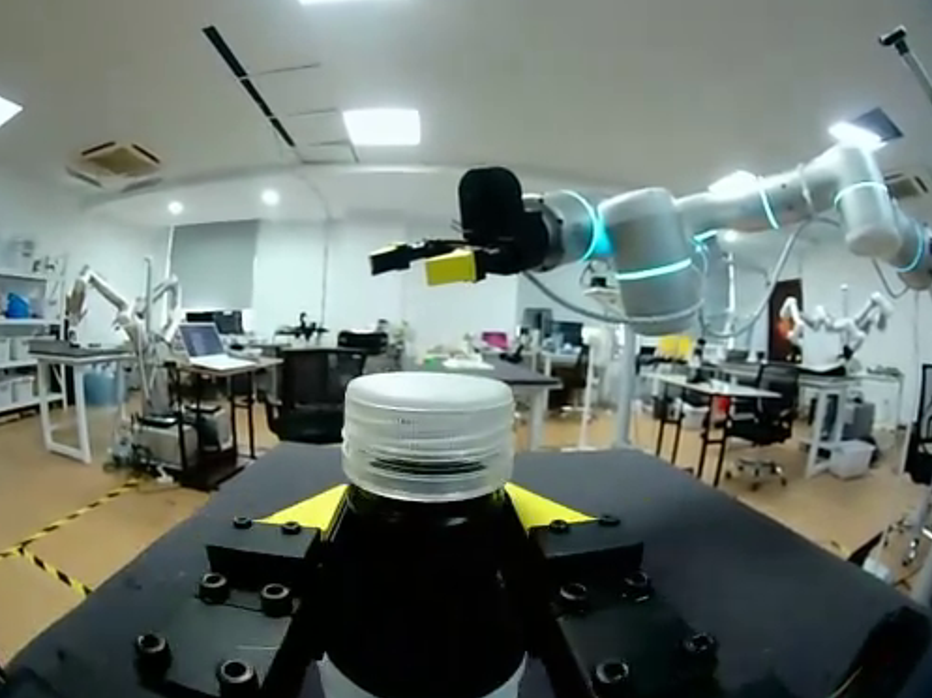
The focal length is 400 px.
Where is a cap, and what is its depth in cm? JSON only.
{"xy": [428, 432], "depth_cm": 8.4}
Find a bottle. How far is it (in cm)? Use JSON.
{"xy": [420, 620], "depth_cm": 8.2}
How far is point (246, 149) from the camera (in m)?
2.664
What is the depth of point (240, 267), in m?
4.019
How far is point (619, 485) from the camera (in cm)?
52.4
